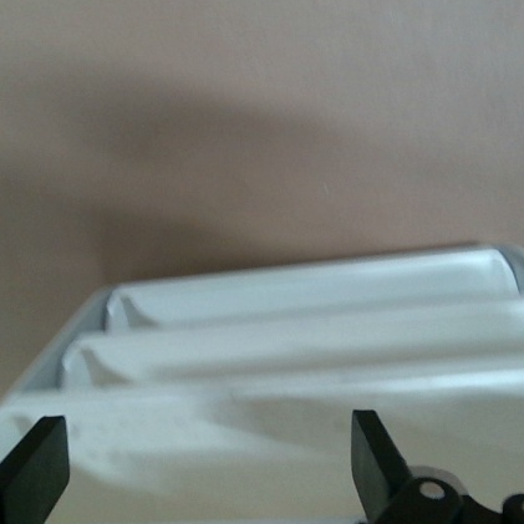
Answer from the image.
Q: What two moves in the plane normal to the approach direction would put the TCP in line with the drawer near (339, 428)? Reply in plain English.
A: 4.8 cm to the right and 1.2 cm down to line up with the drawer near (339, 428).
Q: Tell me whether the jaws would still fall short of the drawer near (339, 428) once pushed 5 cm along their axis. Write 1 for yes and 0 for no.
A: 0
